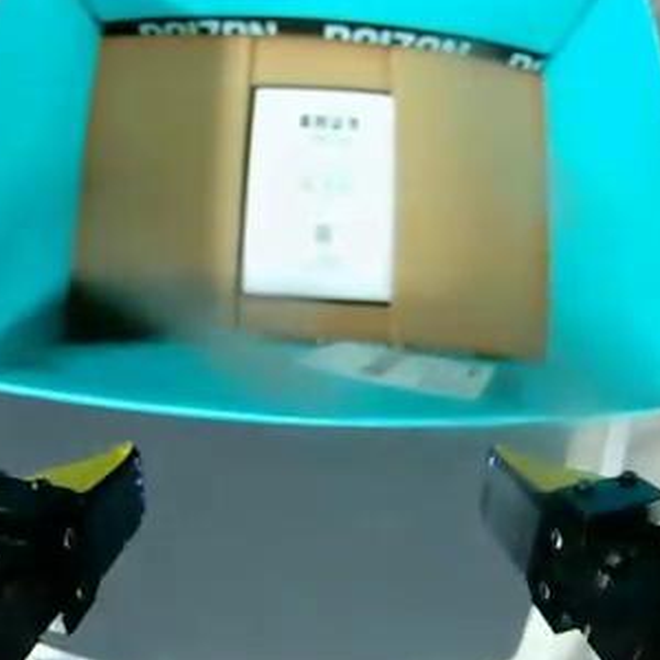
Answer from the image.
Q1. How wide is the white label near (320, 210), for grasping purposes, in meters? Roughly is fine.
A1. 0.11 m

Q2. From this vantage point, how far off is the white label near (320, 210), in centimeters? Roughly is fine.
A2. 35 cm

